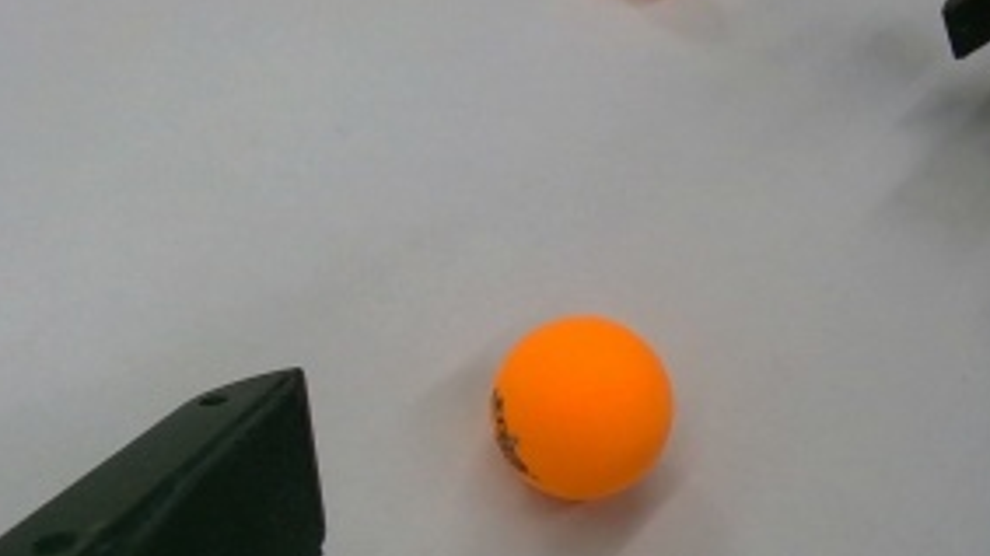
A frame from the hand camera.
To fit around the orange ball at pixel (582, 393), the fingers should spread 37 millimetres.
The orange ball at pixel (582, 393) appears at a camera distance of 154 millimetres.
